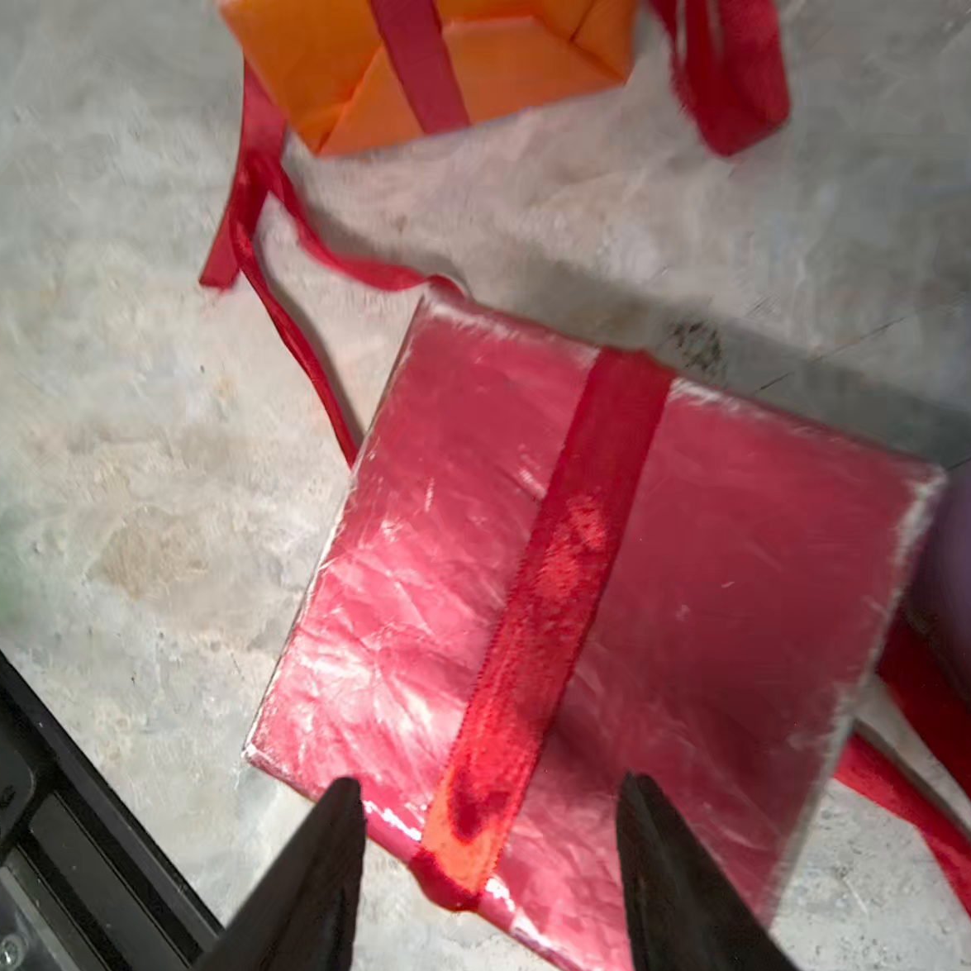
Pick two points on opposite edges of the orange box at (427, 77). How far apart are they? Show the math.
Real size ≈ 13.9 cm
Opposite edges: (259, 77), (625, 77)
Size in pixels = 625 - 259 = 366 px
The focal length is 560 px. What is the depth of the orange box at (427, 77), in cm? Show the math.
Distance = focal length * real size / size in pixels = 560 * 13.9 / 366 = 21.3 cm
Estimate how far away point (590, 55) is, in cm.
20.5
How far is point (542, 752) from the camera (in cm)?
13.1
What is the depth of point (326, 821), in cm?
8.2
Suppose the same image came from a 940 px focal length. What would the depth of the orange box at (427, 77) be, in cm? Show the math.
Distance = focal length * real size / size in pixels = 940 * 13.9 / 366 = 35.7 cm
